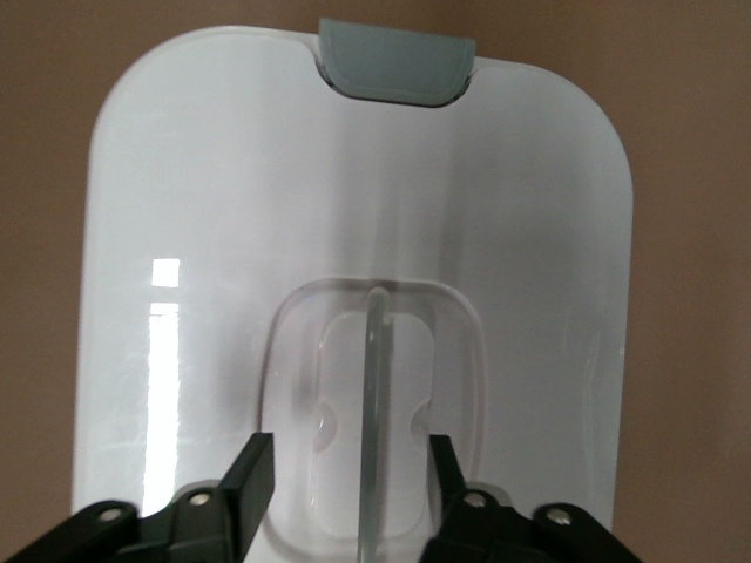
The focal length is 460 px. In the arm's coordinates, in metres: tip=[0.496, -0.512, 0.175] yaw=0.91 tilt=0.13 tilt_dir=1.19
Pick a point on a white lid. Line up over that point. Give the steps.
White lid: pixel (235, 235)
Going straight down, the gripper lands at: (344, 420)
Gap right in the picture ≈ -0.045 m
Gap up in the picture ≈ 0.083 m
Picture right, in the arm's axes = (cos(yaw), sin(yaw)) = (cos(0.91), sin(0.91)) = (0.614, 0.790)
Picture up, in the arm's axes = (-sin(yaw), cos(yaw)) = (-0.790, 0.614)
Move = gap right × picture right + gap up × picture up = -0.045 × (0.614, 0.790) + 0.083 × (-0.790, 0.614) = (-0.093, 0.015) m
Target = tip + move = (0.496, -0.512) + (-0.093, 0.015) = (0.403, -0.497) m
Length of the move = √((-0.093)² + 0.015²) = 0.094 m
Already lined up (within 0.02 m)? 0.094 ≥ 0.02, so no
